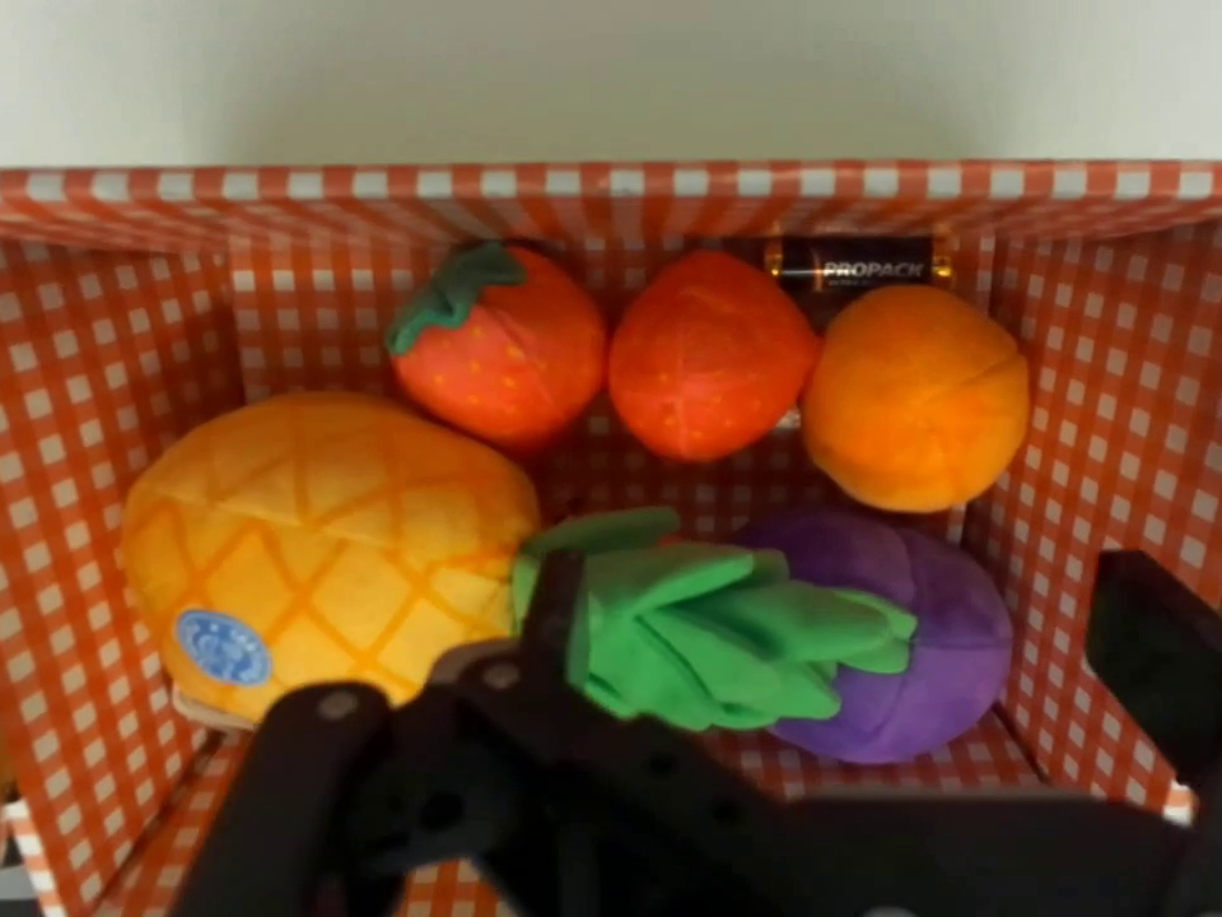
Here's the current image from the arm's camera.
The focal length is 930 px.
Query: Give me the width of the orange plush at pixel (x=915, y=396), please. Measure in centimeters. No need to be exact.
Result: ~5 centimeters.
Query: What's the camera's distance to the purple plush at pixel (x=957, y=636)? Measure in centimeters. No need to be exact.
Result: ~23 centimeters.
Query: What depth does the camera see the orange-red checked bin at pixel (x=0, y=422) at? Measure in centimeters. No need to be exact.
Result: ~19 centimeters.
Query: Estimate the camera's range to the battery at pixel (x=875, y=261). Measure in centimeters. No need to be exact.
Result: ~24 centimeters.
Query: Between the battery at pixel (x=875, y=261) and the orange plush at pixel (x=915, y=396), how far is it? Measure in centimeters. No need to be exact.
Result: ~4 centimeters.
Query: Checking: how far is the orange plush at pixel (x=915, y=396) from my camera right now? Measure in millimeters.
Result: ~222 millimeters.
